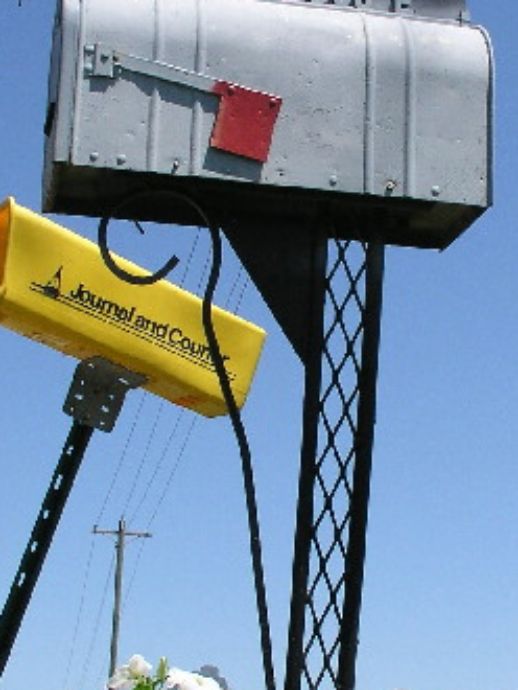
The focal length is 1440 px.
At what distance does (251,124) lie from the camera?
166 inches

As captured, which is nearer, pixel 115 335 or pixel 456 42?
pixel 456 42

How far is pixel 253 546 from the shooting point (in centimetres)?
425

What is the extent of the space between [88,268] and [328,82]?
1.31 m

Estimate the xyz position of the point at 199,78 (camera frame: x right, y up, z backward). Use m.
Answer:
(-0.17, 0.78, -4.20)

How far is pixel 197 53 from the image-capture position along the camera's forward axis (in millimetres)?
4232

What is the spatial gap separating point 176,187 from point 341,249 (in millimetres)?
569

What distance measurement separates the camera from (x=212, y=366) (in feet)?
17.4

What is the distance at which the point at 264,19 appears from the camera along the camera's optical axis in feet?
14.1

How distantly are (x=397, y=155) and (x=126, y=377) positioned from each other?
1.52 metres

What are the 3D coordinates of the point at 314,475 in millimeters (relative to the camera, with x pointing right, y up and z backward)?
(167, -391, -4339)

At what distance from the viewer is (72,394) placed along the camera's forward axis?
5397 mm

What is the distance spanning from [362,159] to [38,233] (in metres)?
1.36

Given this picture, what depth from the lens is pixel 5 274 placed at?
16.7ft

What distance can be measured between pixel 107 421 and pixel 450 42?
1.93m

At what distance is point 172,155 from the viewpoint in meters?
4.20

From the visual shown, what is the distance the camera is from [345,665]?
4.20 m

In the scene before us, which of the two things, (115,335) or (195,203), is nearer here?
(195,203)

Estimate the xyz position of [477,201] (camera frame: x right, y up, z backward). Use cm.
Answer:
(66, 43, -436)

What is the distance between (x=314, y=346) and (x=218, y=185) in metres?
0.57
